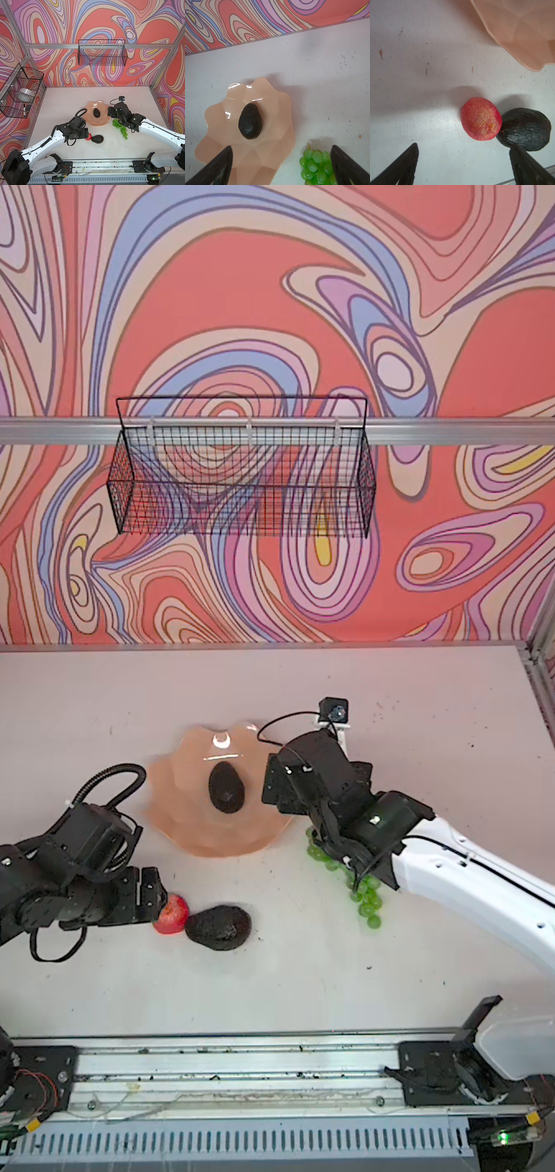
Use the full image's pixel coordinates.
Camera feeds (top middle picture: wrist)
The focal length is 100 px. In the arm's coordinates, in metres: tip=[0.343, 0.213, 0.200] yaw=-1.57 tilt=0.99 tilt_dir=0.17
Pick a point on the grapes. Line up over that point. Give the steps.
Grapes: pixel (314, 164)
Going straight down, the gripper lands at: (299, 152)
Error right in the picture ≈ 0.031 m
Error up in the picture ≈ -0.021 m
Picture right, in the arm's axes = (cos(yaw), sin(yaw)) = (cos(-1.57), sin(-1.57)) = (0.001, -1.000)
Picture up, in the arm's axes = (-sin(yaw), cos(yaw)) = (1.000, 0.001)
Move = error right × picture right + error up × picture up = 0.031 × (0.001, -1.000) + (-0.021) × (1.000, 0.001) = (-0.021, -0.031) m
Goal = tip + move = (0.343, 0.213) + (-0.021, -0.031) = (0.322, 0.182) m
Length of the move = √((-0.021)² + (-0.031)²) = 0.037 m
Lined up already (within 0.02 m)? 0.037 ≥ 0.02, so no
